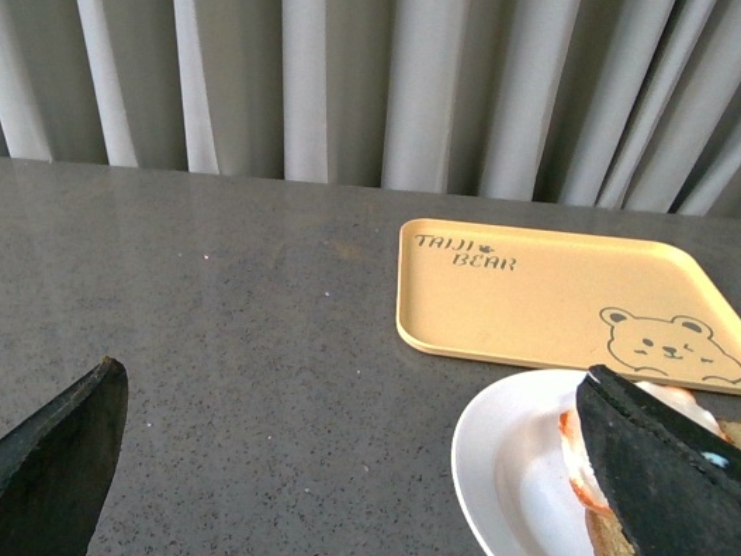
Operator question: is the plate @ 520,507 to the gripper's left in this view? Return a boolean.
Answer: False
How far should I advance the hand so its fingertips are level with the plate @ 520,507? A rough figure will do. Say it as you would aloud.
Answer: Six inches
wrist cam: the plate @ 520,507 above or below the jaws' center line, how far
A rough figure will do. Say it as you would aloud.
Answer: Down: nine inches
